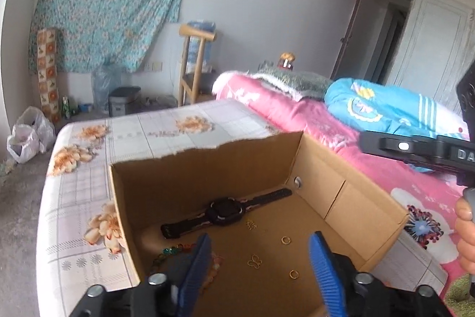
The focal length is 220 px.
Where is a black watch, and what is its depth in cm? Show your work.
Pixel: (222, 212)
Edges: (222, 197), (230, 224)
Apparent size = √((230 - 222)² + (224 - 197)²) = 28 px
Physical size ≈ 4.4 cm
Depth = focal length × physical size / apparent size = 220 × 4.4 / 28 = 34.6 cm
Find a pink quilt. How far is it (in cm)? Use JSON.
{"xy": [429, 197], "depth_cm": 49.3}
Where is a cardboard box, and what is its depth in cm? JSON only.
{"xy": [251, 309], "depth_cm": 22.6}
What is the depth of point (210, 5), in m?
1.496
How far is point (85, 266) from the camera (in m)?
0.200
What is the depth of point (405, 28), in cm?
183.7
